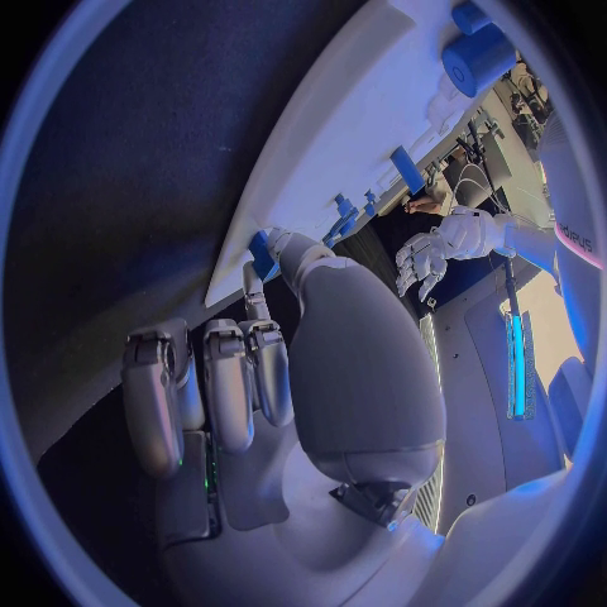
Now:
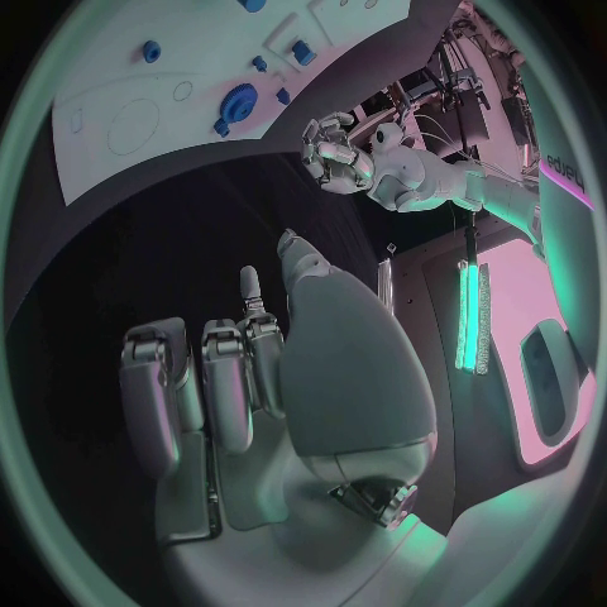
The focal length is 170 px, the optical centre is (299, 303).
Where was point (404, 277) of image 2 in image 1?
[447, 331]
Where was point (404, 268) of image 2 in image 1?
[446, 321]
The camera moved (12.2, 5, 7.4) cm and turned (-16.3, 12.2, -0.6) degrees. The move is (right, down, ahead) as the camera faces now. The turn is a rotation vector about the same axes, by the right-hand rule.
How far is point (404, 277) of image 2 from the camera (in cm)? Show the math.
Match in image 1: (447, 331)
Lens distortion: too large to triangulate
Estimated depth: about 212.7 cm
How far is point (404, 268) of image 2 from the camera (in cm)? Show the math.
Match in image 1: (446, 321)
Lens distortion: too large to triangulate
Estimated depth: about 222.6 cm
